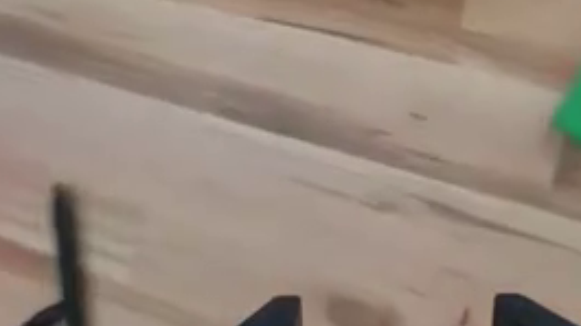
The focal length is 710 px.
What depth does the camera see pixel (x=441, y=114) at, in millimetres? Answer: 274 millimetres.
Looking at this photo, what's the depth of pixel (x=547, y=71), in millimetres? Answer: 258 millimetres.
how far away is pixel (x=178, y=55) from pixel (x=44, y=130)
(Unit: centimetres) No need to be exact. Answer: 8 centimetres.
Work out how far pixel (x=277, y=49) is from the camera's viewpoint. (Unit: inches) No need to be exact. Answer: 12 inches.
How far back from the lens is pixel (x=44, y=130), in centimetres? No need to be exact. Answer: 35 centimetres.
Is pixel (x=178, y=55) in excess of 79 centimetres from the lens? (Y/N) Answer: N.
